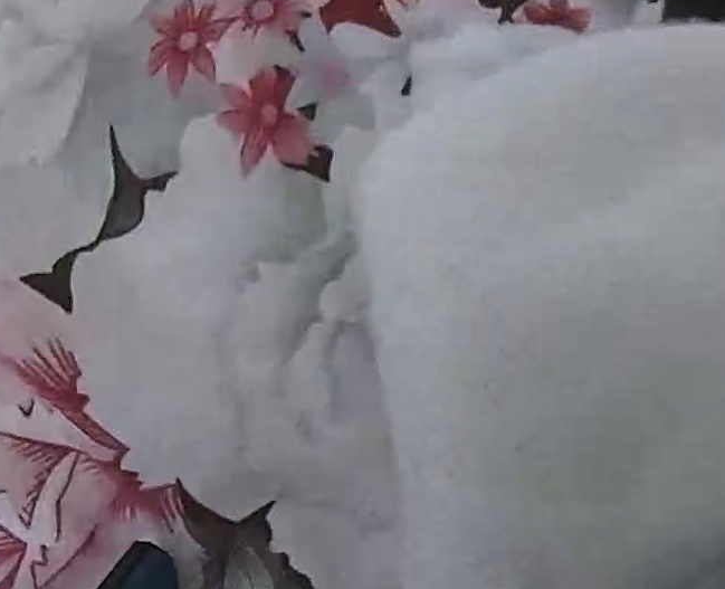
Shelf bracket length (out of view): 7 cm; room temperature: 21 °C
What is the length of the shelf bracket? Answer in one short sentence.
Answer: The shelf bracket is 7 cm long.
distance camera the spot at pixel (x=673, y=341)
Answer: 8.8 centimetres
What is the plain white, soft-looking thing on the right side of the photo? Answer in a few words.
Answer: A piece of white fabric
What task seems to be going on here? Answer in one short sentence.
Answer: The task isn't clear, but it may involve handling the plain white fabric.
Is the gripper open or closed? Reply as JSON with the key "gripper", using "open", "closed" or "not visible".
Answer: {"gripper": "not visible"}
